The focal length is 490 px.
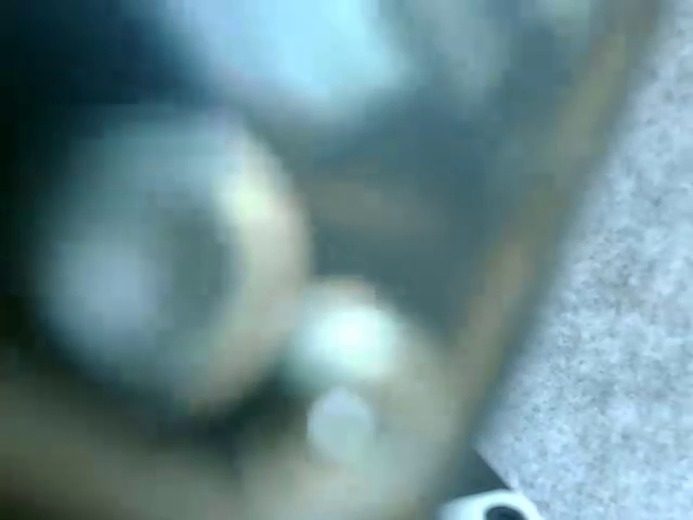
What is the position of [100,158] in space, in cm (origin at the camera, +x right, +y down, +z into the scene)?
(-6.7, -2.6, 12.7)

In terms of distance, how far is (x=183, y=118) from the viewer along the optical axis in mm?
130

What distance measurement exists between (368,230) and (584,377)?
0.239ft

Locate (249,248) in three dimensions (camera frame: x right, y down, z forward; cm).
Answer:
(-2.9, -0.3, 13.0)

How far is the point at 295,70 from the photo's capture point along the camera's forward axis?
0.134m

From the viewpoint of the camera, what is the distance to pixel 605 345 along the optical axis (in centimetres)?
13.8

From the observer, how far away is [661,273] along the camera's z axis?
5.49 inches

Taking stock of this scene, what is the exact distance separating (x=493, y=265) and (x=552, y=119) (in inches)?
1.76

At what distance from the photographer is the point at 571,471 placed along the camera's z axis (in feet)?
0.443

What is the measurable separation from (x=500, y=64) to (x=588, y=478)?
4.62 inches

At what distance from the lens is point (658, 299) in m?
0.139

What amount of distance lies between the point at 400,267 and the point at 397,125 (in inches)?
1.52

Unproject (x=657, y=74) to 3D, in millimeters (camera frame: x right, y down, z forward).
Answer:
(87, -54, 143)

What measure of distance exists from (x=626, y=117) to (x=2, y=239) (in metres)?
0.171

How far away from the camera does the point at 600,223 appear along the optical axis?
5.42 inches

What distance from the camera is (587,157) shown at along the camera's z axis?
0.138 meters

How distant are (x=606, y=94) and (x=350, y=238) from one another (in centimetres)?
8.5

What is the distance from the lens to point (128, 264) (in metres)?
0.127
